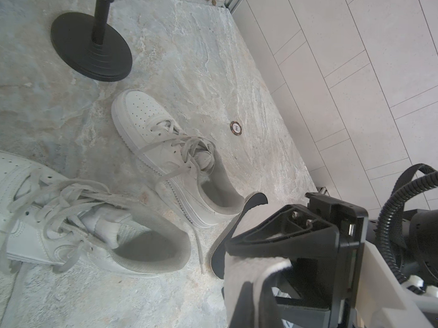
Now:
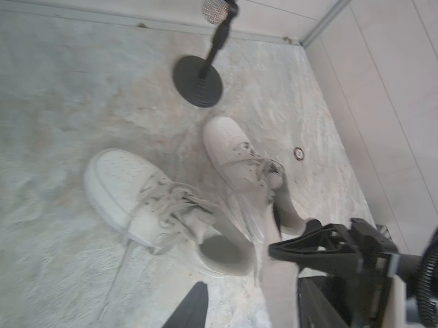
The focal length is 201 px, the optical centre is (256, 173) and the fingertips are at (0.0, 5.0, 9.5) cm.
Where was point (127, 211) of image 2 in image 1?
out of view
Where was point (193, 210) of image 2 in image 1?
[99, 210]
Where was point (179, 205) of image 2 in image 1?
[76, 207]
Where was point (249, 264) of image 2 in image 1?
[184, 255]
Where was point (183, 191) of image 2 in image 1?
[80, 189]
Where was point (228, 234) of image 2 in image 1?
[158, 228]
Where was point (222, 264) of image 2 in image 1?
[152, 263]
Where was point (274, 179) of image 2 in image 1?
[203, 158]
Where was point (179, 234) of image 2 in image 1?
[82, 243]
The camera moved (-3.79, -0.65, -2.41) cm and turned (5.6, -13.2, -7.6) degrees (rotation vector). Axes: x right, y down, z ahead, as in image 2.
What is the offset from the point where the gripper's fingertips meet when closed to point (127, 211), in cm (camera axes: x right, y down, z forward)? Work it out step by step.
Match in image 1: out of view, so can't triangulate
Estimated depth ≈ 28.2 cm
Right of the camera ≈ -18.0 cm
Down from the camera ≈ 4.9 cm
Offset = (right, down, depth) - fingertips = (-18.0, 4.9, 28.2) - (0.0, 5.0, 9.5) = (-18.0, -0.1, 18.7) cm
Is that point where the fingertips would close? no
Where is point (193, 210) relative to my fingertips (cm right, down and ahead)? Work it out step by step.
Match in image 1: (99, 210)
Lens distortion: small
With the camera's turn undone = (99, 210) rotated by (-5.6, 13.2, 7.6) degrees = (157, 208)
Parallax in x = 157 - 193 = -36 px
Pixels from centre = 157 - 256 = -99 px
Depth = (focal length × move right - pixels from centre × move ahead) / parallax = (201 × (-3.79) - (-99) × (-2.41)) / (-36) = (-761.79 - 238.59) / (-36) = -1000.38 / (-36) = 27.8 cm
Right of the camera ≈ -8.6 cm
Down from the camera ≈ 4.7 cm
Offset = (right, down, depth) - fingertips = (-8.6, 4.7, 27.8) - (0.0, 5.0, 9.5) = (-8.6, -0.3, 18.3) cm
Is that point where the fingertips would close? no
